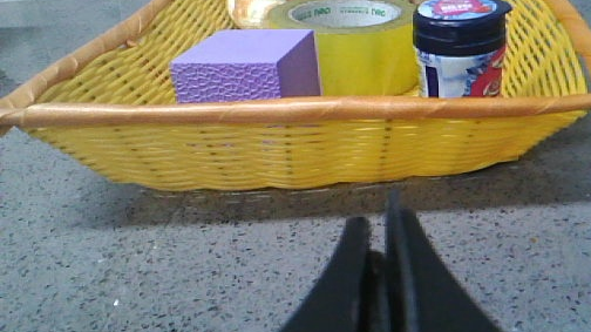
### How far must I translate sideways so my jaws align with the purple block?
Just about 2.9 inches to the left.

### How far must I translate sideways so my jaws align with the yellow basket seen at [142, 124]?
Just about 4.1 inches to the left.

### Project the fingertip-to-purple block vector onto the approach axis: how long is it?
7.1 inches in the pointing direction.

### How far is it, along the gripper's heading, from the fingertips to the yellow basket?
5.2 inches forward.

